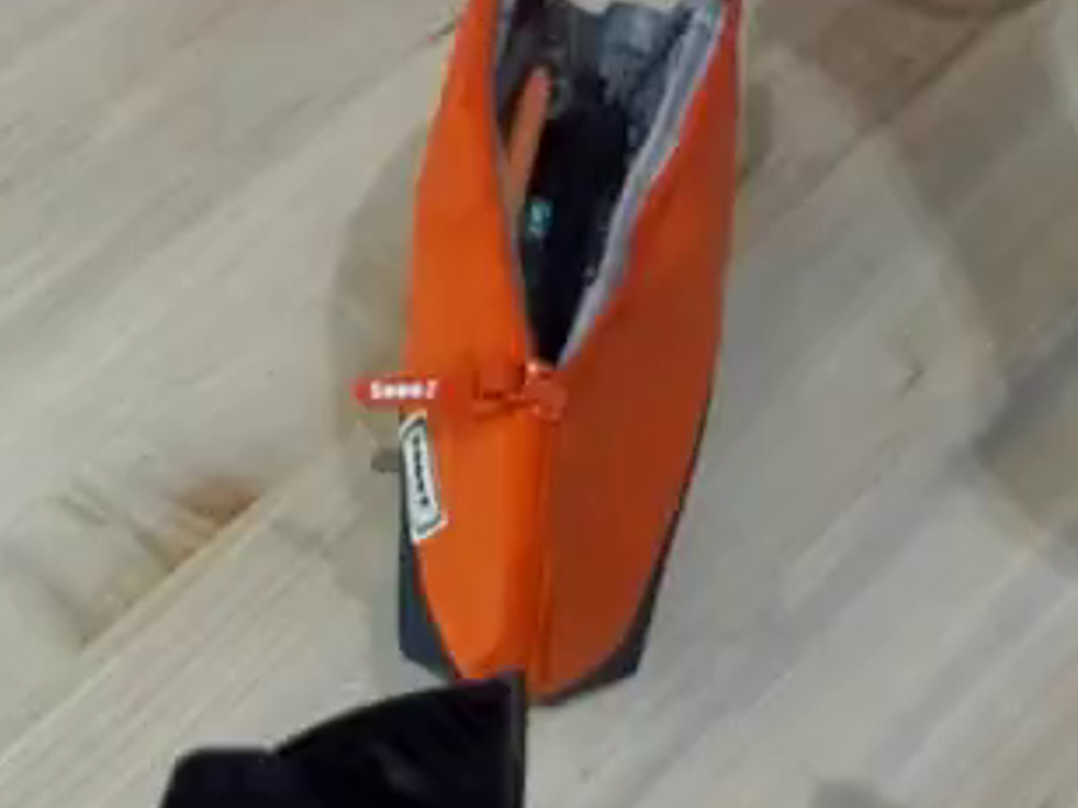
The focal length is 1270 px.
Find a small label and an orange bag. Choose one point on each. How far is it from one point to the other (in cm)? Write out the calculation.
Small label: at (418, 463), depth: about 38.2 cm
Orange bag: at (575, 197), depth: about 41.7 cm
Gap in the image plane: about 10.3 cm
Depth gap = 41.7 - 38.2 = 3.5 cm
Total distance = sqrt(gap in the image plane^2 + depth gap^2) = sqrt(10.3^2 + 3.5^2) = 10.9 cm
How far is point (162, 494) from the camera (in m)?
0.42
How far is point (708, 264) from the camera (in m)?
0.39
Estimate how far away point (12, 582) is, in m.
0.41
